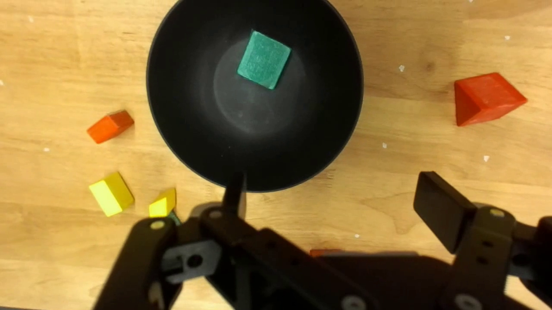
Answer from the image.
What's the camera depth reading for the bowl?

Its depth is about 315 millimetres.

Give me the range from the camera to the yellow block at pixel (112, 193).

The camera is 319 millimetres from the yellow block at pixel (112, 193).

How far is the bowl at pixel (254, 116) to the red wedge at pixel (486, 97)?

210 millimetres or so.

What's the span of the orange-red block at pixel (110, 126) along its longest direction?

Roughly 41 millimetres.

